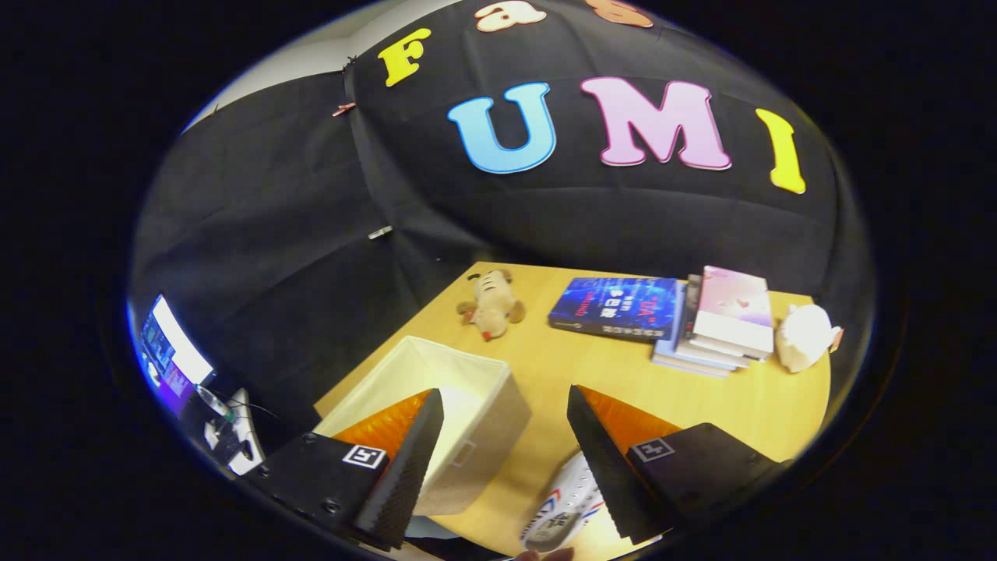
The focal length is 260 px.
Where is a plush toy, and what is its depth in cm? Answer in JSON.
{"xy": [496, 308], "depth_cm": 60.7}
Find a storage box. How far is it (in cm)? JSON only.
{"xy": [486, 410], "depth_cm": 25.3}
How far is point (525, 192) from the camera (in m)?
0.757
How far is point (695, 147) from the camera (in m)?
0.407
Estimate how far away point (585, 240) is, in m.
0.767
